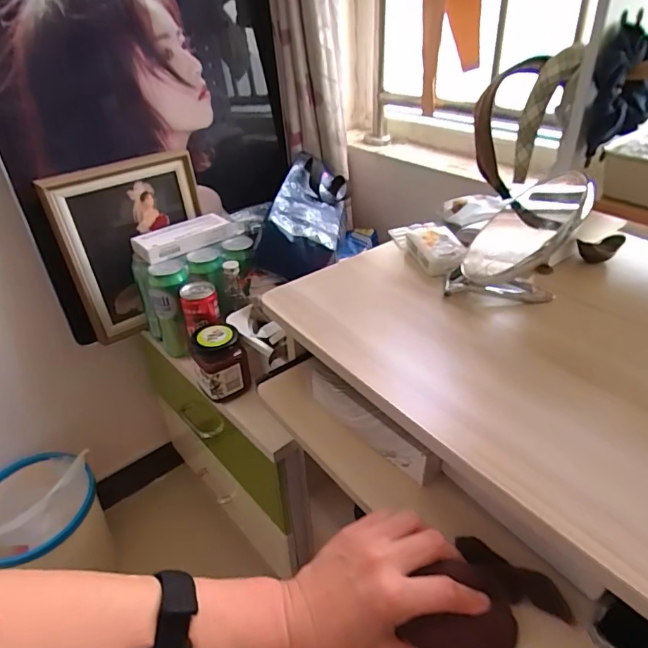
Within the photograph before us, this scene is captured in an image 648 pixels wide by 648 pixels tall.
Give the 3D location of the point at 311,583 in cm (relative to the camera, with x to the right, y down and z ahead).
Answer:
(-0.9, 18.1, 33.6)

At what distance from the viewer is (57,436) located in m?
0.99

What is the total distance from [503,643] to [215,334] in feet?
1.75

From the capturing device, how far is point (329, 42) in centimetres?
93.6

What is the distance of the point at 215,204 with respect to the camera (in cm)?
96.8

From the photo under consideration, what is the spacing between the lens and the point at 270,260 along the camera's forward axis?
845 mm

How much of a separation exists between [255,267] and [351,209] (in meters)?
0.34

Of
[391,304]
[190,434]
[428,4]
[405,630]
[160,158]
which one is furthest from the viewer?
[190,434]

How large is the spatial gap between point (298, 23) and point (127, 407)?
84.4 cm

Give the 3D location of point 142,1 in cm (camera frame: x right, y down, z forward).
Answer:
(-30.7, -54.5, 81.5)

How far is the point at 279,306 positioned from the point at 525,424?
27.8cm

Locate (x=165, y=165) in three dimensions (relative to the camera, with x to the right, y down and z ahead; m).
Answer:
(-0.284, -0.285, 0.864)

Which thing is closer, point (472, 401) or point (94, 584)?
point (94, 584)

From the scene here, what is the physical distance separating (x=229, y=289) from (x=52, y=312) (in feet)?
1.13

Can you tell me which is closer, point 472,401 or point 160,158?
point 472,401

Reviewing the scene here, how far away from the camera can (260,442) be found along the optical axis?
69.2 centimetres

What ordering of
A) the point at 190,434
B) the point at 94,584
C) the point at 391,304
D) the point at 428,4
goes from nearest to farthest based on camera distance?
1. the point at 94,584
2. the point at 391,304
3. the point at 428,4
4. the point at 190,434

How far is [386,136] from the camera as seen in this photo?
1161 millimetres

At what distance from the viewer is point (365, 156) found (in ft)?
3.58

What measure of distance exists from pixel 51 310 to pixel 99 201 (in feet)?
0.72

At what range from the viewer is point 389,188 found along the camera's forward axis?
103.5 centimetres

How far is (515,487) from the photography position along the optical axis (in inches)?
13.43
